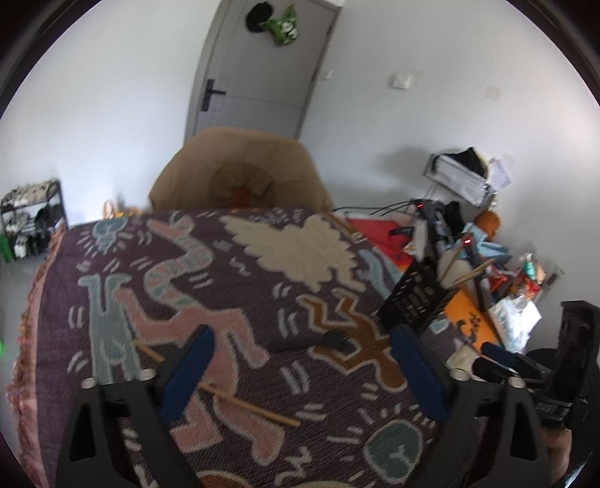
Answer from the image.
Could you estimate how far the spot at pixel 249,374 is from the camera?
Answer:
about 21.9 centimetres
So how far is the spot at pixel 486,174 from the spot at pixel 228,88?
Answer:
about 147.5 centimetres
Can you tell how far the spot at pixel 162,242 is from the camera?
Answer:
about 33.9 centimetres
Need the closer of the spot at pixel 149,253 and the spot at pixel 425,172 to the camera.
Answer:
the spot at pixel 149,253
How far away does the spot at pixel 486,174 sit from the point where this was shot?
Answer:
about 56.2 centimetres
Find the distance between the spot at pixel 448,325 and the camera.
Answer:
about 35.4 centimetres
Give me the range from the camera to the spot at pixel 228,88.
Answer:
about 111.8 centimetres
